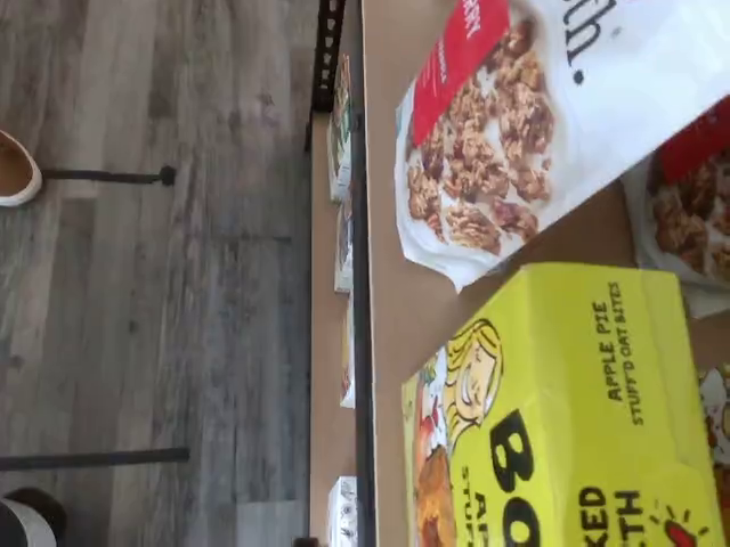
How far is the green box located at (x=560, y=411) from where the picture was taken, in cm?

about 18.2 cm

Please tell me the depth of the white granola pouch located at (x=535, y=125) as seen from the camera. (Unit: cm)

about 25.5 cm

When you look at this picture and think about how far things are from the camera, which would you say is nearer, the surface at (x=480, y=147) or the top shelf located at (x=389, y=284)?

the surface at (x=480, y=147)

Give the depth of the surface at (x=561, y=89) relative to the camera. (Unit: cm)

about 23.9 cm

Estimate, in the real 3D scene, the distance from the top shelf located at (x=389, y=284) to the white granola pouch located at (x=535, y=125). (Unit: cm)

about 12.9 cm

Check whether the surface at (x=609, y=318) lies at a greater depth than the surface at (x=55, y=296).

no

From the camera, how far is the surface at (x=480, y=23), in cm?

about 28.2 cm

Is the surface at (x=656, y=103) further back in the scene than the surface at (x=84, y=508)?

no

